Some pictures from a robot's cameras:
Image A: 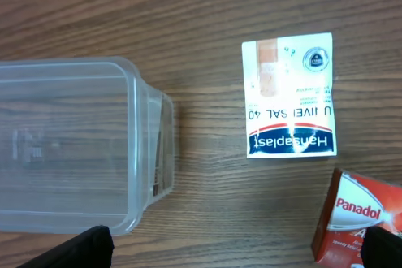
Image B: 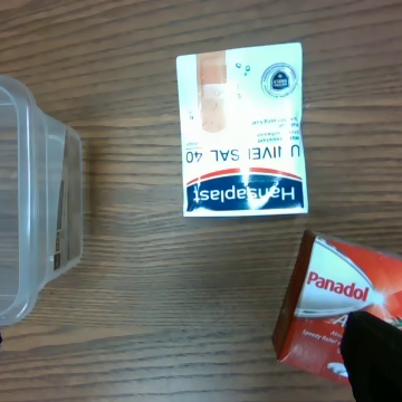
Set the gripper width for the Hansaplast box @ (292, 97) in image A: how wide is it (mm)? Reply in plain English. My estimate is 74 mm.
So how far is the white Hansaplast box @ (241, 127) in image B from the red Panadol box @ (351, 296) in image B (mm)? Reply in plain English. The distance is about 127 mm.
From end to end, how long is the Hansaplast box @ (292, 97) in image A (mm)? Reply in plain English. About 106 mm, I think.
